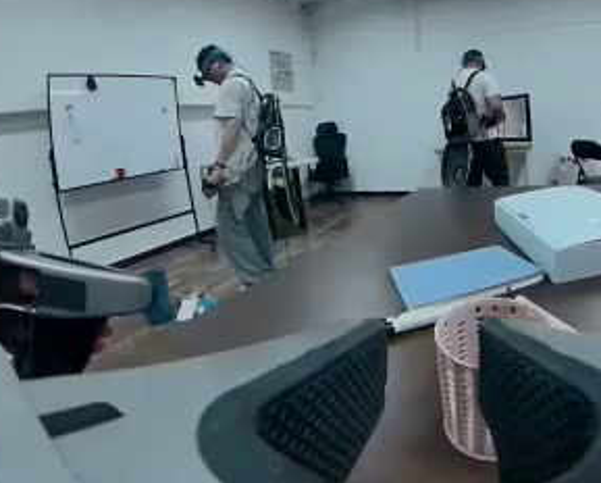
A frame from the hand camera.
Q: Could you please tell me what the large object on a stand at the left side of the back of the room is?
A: A whiteboard
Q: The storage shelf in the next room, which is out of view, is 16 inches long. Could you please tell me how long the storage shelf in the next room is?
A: 16 inches
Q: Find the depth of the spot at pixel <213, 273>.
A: 9.4 feet
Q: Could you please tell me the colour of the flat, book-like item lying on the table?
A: Blue
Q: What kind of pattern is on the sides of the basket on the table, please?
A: Small holes, like a lattice
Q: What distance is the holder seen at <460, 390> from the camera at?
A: 0.6 feet
